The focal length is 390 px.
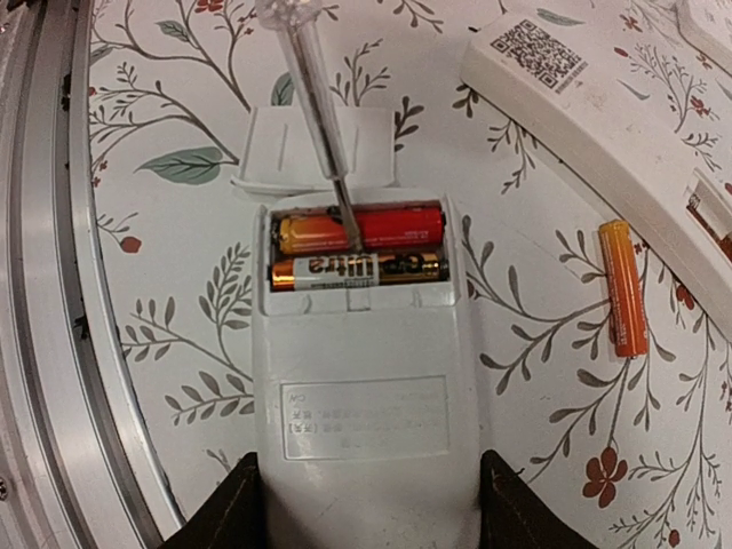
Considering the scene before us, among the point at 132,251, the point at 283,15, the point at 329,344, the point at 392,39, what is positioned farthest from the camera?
the point at 392,39

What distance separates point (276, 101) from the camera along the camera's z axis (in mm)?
126

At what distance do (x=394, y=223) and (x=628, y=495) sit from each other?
115 millimetres

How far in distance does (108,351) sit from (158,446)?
0.034 meters

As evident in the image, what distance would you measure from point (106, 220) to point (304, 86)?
0.298 feet

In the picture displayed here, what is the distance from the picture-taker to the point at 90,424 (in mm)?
97

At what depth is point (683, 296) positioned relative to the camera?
0.357ft

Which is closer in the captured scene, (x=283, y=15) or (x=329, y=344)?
(x=283, y=15)

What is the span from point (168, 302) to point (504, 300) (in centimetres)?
10.0

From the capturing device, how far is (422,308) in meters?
0.092

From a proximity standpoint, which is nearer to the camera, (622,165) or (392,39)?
(622,165)

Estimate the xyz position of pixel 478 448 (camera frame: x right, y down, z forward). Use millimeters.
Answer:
(26, 42, 83)

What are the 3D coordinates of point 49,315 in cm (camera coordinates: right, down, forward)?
(-11.2, 1.5, 10.6)

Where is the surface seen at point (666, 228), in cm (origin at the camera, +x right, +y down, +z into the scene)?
(9.6, -1.4, 9.9)

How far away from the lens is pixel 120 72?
0.436 feet

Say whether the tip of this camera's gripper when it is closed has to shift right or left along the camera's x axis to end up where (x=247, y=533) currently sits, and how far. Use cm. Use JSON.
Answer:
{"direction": "left", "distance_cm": 2.7}

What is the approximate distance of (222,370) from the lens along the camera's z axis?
0.103 m

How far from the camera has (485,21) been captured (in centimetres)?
13.9

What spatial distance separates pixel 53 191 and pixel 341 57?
4.95 inches

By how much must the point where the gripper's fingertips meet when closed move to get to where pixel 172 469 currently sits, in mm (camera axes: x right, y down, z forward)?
(-59, 6, 2)

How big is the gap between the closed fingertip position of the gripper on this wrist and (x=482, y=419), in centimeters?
3.3

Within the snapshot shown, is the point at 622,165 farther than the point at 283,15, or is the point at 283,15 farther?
the point at 622,165

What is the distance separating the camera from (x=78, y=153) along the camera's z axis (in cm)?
12.2

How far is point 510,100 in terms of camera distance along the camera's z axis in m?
0.116

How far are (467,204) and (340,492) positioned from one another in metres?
0.088

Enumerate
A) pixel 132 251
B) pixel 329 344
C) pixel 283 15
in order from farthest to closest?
1. pixel 132 251
2. pixel 329 344
3. pixel 283 15

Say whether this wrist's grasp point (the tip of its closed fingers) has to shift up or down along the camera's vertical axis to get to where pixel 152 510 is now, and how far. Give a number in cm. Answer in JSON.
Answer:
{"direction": "down", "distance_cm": 2.0}
